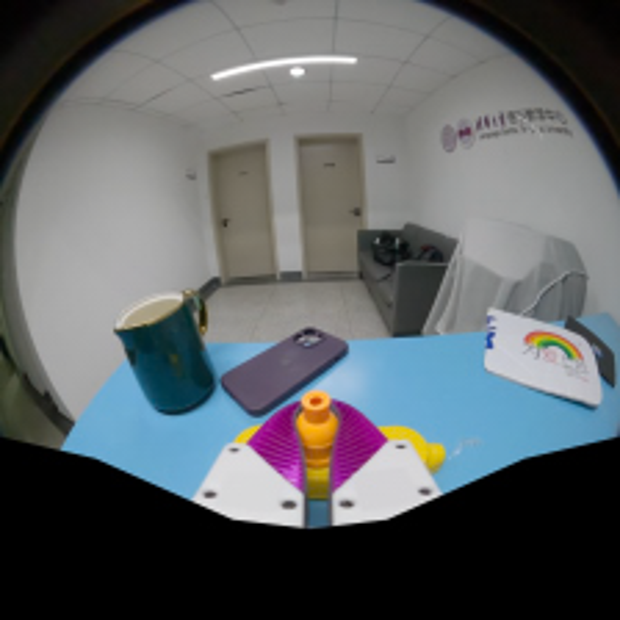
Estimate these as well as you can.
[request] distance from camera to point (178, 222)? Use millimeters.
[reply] Roughly 2541 millimeters.
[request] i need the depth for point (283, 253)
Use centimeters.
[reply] I'd estimate 335.9 centimeters.
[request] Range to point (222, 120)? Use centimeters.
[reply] About 237.0 centimeters from the camera.
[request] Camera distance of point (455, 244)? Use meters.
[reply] I'd say 1.697 meters.
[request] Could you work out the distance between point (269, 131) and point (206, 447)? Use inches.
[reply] They're about 141.5 inches apart.
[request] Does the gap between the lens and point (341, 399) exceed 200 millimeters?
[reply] yes
